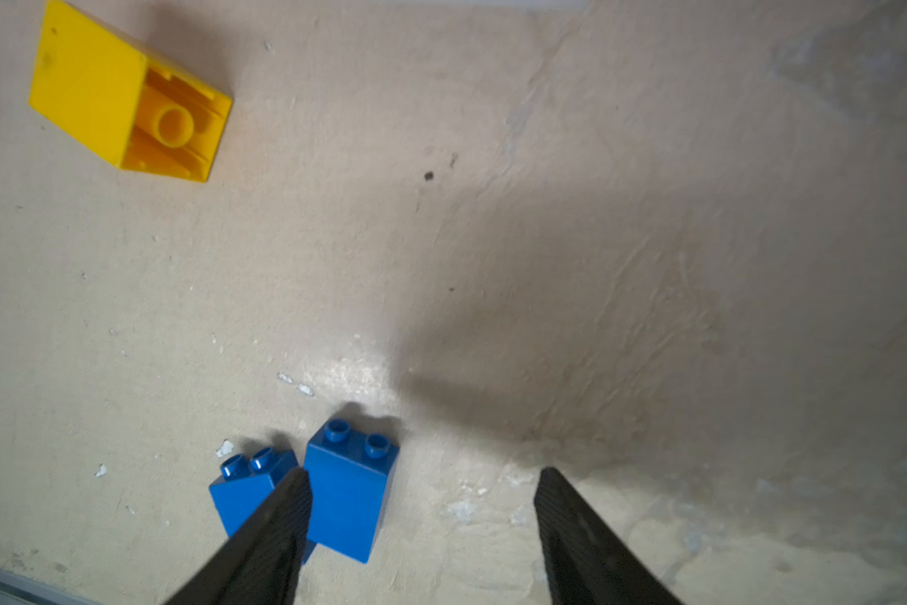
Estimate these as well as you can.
If the yellow square brick at pixel column 103, row 89 rolls and bumps the loose blue studded plastic brick at pixel column 352, row 492, does the loose blue studded plastic brick at pixel column 352, row 492 get pushed right or left as the camera sees it? Return JSON.
=> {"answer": "right"}
Suppose each object is pasted where the other one was. Is the loose blue studded plastic brick at pixel column 352, row 492 now to the right or left of the yellow square brick at pixel column 103, row 89? Return JSON.
=> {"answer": "left"}
Suppose someone nudged the smaller slope-topped blue brick at pixel column 241, row 492 closer to the gripper. In the camera's view, would it shift left or right? Return JSON.
=> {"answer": "right"}
Suppose the smaller slope-topped blue brick at pixel column 241, row 492 is slid to the right in the camera's view while the gripper stays still. Relative to the gripper, is the smaller slope-topped blue brick at pixel column 241, row 492 moving away from it or toward it? Return JSON.
=> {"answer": "toward it"}
